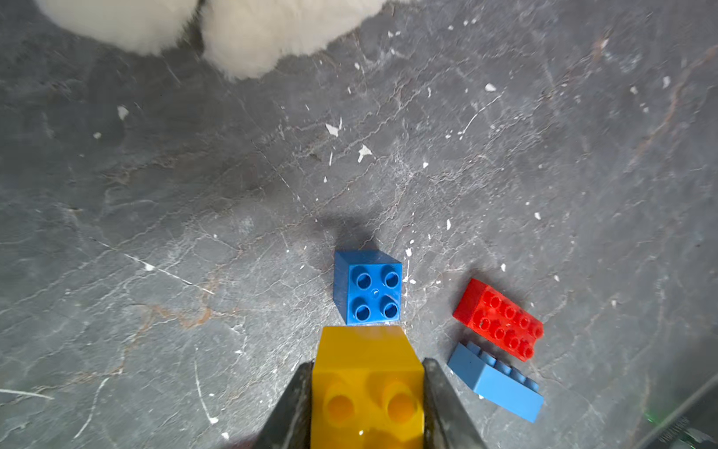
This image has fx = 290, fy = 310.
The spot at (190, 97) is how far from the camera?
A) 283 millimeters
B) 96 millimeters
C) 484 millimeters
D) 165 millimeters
D)
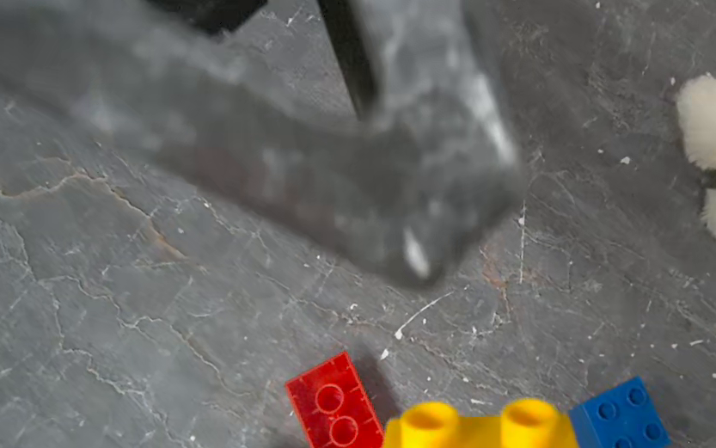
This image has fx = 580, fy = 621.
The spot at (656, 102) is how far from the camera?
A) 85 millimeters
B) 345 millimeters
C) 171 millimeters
B)
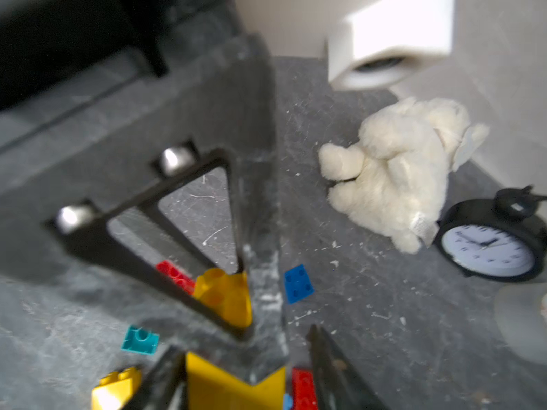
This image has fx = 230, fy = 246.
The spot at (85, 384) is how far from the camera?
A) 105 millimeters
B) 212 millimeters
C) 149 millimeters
B)
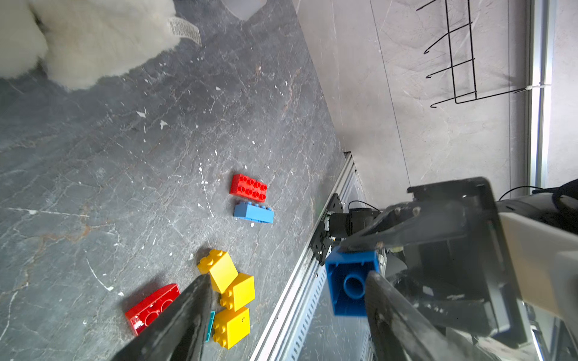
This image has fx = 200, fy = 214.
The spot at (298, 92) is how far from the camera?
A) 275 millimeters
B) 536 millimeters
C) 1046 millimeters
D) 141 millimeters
B)
